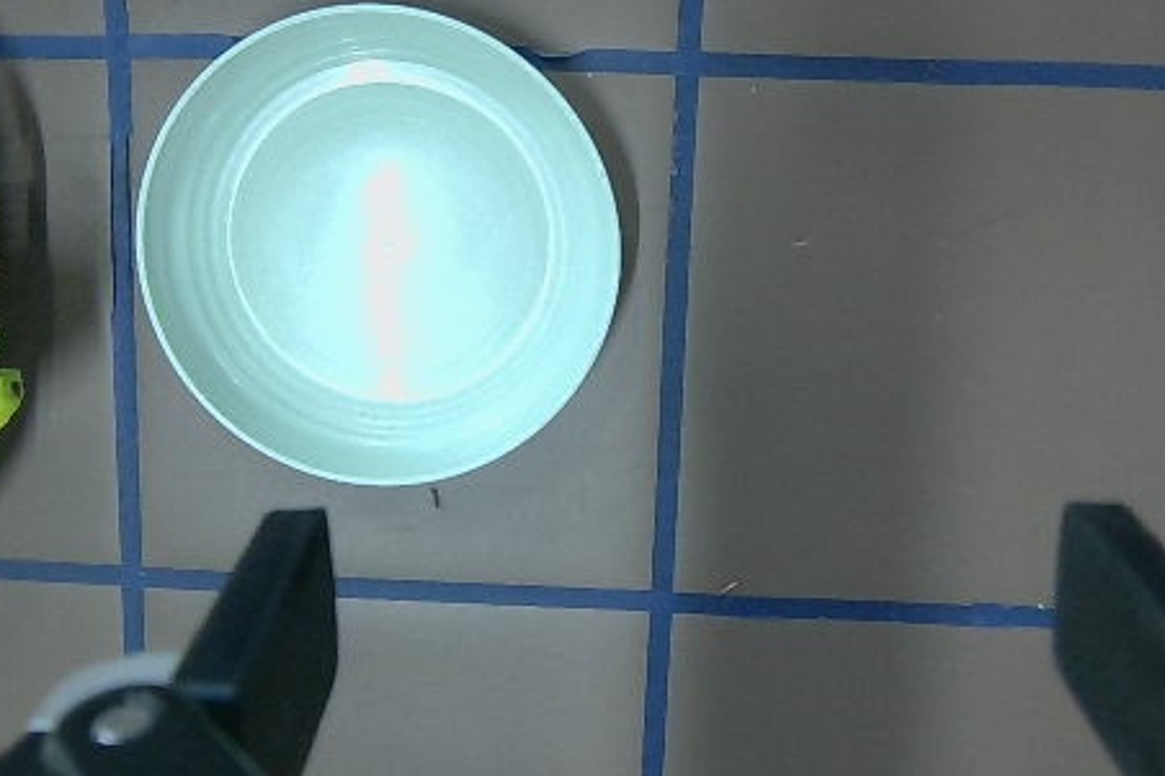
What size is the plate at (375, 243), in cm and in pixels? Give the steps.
True span ≈ 19.7 cm
Edge pixels: (137, 244), (619, 244)
Apparent span = 619 - 137 = 482 px
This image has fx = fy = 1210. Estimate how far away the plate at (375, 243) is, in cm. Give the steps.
Distance = focal length · true span / apparent span = 1210 · 19.7 / 482 = 49.5 cm
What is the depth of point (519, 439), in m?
0.508
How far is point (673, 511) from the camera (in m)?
0.531
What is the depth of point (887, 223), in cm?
50.7
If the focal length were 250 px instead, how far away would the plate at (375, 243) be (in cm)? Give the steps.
Distance = focal length · true span / apparent span = 250 · 19.7 / 482 = 10.2 cm
